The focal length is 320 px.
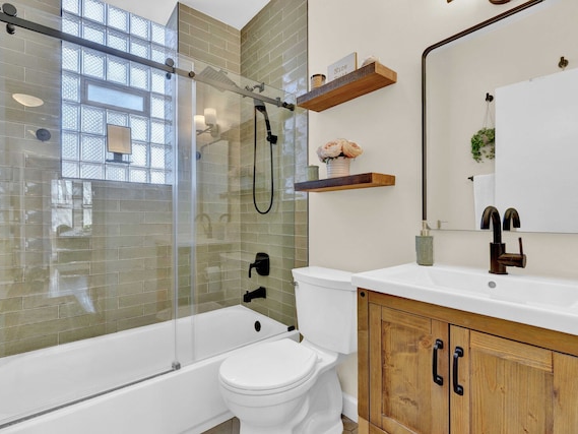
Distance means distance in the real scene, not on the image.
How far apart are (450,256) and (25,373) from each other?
7.47 feet

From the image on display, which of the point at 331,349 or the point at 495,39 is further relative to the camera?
the point at 331,349

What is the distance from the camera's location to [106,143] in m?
2.11

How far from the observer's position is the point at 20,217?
6.03ft

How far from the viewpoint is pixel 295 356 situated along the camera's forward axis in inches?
62.1

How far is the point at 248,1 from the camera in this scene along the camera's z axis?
254 centimetres

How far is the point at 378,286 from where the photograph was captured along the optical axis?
43.7 inches

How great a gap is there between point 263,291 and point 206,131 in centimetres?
123

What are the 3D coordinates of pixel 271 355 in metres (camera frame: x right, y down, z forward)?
(-0.09, 0.69, 1.59)

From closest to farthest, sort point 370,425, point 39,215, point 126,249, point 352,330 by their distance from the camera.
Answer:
point 370,425, point 352,330, point 39,215, point 126,249

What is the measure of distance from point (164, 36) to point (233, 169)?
141cm

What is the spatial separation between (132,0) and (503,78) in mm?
2539

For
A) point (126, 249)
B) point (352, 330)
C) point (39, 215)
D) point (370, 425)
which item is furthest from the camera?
point (126, 249)

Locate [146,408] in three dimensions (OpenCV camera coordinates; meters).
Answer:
(-0.68, 0.91, 1.50)

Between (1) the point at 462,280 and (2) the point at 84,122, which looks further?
(2) the point at 84,122

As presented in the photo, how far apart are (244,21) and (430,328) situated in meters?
2.89

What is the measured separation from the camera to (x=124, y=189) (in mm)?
2219

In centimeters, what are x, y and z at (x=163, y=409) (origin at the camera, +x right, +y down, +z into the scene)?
(-62, 94, 154)

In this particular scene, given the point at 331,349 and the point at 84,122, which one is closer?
the point at 331,349

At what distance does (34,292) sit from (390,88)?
7.73ft

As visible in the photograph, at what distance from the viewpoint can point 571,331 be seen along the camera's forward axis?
0.71m

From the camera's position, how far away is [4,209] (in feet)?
5.83

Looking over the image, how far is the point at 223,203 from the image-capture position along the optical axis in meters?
2.31
